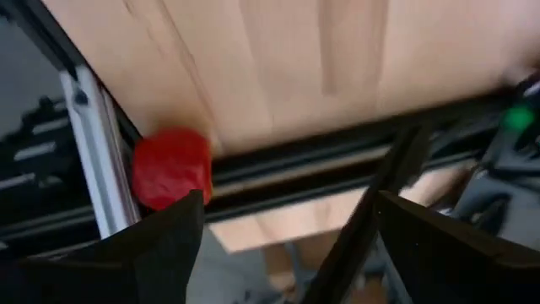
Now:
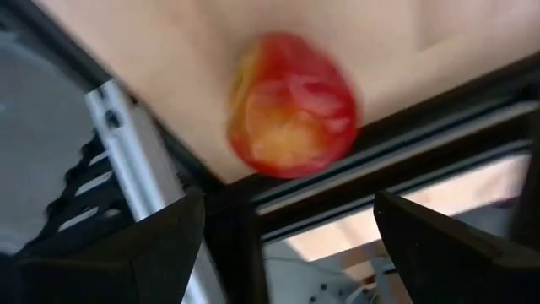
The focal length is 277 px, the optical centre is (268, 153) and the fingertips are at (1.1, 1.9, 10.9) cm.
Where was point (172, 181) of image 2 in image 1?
[121, 162]
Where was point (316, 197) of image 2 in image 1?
[240, 191]
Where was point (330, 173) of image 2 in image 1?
[252, 173]
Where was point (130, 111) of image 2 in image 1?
[97, 96]
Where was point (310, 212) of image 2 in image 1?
[234, 204]
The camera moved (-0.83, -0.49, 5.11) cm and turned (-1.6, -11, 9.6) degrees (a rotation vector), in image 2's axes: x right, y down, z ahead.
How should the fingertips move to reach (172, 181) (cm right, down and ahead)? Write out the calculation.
Same point in image 1: (121, 162)
Lens distortion: small, but the shift is too small to rely on once the turn is undone
Estimated depth ≈ 15.3 cm
Right of the camera = (x - centre x) * depth / focal length = (172 - 268) * 15.3 / 277 = -5.3 cm
Down from the camera = (y - centre y) * depth / focal length = (181 - 153) * 15.3 / 277 = 1.5 cm
From the fingertips = (right, down, depth) - fingertips = (-5.3, 1.5, 15.3) - (1.1, 1.9, 10.9) = (-6.4, -0.4, 4.4) cm
Between the fingers? no
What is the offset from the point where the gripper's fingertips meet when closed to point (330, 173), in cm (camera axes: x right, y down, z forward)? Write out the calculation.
Same point in image 1: (252, 173)
Lens distortion: small
Without the rotation = (252, 173) rotated by (1.6, 11, -9.6) degrees = (308, 163)
Parallax in x = 308 - 330 = -22 px
Pixels from centre = 308 - 268 = 40 px
Depth = (focal length * move right - pixels from centre * move ahead) / parallax = (277 * (-0.83) - 40 * 5.11) / (-22) = (-229.91 - 204.4) / (-22) = -434.31 / (-22) = 19.7 cm
Right of the camera = (x - centre x) * depth / focal length = (330 - 268) * 19.7 / 277 = 4.4 cm
Down from the camera = (y - centre y) * depth / focal length = (173 - 153) * 19.7 / 277 = 1.4 cm
From the fingertips = (right, down, depth) - fingertips = (4.4, 1.4, 19.7) - (1.1, 1.9, 10.9) = (3.3, -0.5, 8.8) cm
Between the fingers? no
